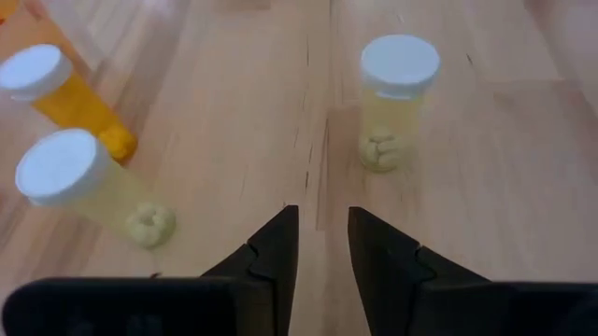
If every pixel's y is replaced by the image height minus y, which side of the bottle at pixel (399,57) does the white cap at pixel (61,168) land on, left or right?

left

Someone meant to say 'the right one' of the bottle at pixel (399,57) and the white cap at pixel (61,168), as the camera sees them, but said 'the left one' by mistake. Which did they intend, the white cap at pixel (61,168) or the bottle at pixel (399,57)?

the bottle

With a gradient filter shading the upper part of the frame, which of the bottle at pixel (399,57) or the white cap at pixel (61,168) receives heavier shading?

the bottle

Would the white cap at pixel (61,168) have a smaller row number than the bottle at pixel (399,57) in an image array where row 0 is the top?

no

